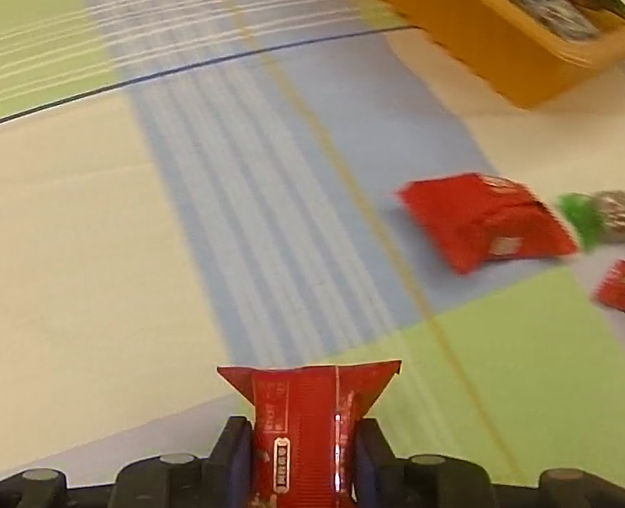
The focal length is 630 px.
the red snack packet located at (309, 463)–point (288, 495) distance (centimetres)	0.9
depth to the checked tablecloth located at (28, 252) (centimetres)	23.7
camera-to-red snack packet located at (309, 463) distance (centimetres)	14.1
